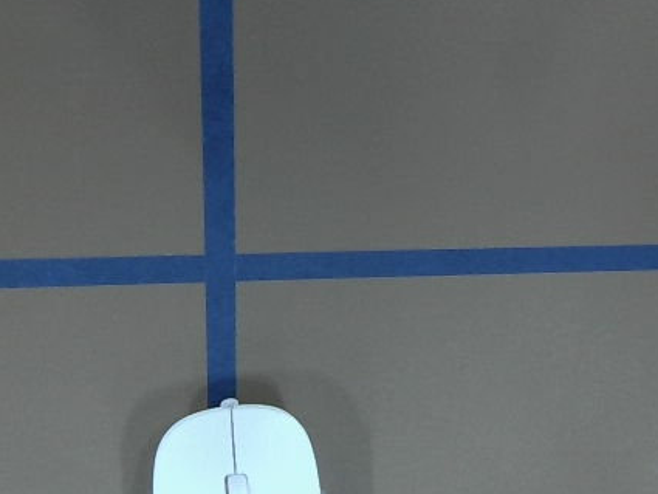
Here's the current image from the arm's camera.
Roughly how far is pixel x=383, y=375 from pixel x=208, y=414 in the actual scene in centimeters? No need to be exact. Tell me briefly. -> About 6 centimetres apart.
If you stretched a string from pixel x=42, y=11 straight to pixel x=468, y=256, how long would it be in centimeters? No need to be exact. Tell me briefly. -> 16 centimetres or so.
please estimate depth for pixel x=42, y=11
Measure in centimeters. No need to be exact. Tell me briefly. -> Close to 21 centimetres.
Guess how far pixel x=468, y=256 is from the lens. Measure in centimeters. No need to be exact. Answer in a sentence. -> It's 25 centimetres away.
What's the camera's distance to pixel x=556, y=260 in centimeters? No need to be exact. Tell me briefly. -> Roughly 26 centimetres from the viewpoint.
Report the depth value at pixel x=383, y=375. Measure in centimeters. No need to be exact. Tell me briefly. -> Maybe 26 centimetres.
